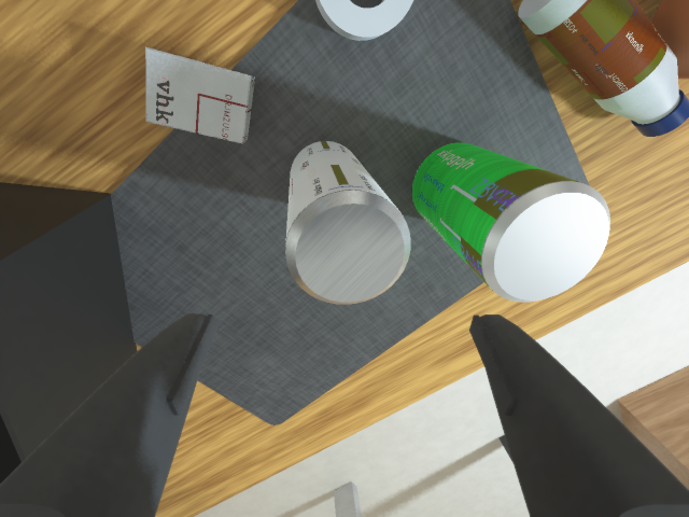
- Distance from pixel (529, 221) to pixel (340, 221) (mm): 90
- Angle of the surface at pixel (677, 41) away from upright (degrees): 0
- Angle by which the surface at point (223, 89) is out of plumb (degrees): 90
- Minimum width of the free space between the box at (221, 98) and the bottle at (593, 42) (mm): 170
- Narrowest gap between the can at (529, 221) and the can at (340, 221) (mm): 41
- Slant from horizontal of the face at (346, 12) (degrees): 0
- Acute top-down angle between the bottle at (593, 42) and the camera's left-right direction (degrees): 34
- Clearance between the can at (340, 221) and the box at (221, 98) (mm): 34
